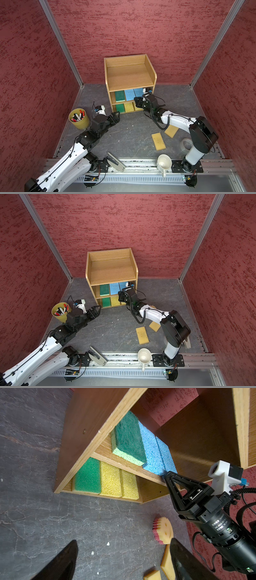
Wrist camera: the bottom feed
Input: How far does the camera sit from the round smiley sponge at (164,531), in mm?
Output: 453 mm.
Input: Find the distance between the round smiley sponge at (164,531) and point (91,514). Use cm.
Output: 31.2 cm.
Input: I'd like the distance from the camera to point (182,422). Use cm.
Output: 37.6 cm.
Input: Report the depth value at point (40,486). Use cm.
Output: 23.2 cm.
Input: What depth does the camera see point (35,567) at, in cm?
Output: 18.6 cm.
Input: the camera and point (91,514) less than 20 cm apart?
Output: No.
